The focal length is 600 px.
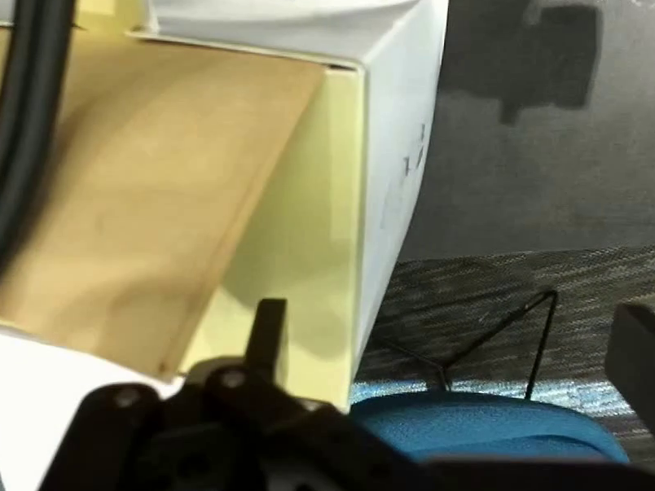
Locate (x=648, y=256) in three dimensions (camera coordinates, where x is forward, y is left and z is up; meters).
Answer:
(1.255, -0.681, -0.024)

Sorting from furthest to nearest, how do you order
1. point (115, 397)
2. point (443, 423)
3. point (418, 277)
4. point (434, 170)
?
point (418, 277) → point (443, 423) → point (434, 170) → point (115, 397)

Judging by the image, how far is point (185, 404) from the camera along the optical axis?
0.115 m

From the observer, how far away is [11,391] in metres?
0.223

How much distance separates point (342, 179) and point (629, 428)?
5.104 ft

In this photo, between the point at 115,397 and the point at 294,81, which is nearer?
the point at 115,397

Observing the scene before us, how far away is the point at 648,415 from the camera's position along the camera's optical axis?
13.8 centimetres

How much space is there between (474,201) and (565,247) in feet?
0.176

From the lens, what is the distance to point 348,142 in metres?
0.148

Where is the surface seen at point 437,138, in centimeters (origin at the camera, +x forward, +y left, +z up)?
(30.6, -5.6, 5.4)

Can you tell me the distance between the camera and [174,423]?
0.364 feet

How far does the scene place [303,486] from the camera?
0.298 ft

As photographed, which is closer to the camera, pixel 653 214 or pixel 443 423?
pixel 653 214

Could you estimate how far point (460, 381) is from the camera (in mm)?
1525

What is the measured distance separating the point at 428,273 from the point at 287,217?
1.266 metres

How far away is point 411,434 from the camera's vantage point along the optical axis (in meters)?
0.926

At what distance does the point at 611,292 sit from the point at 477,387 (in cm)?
41.2
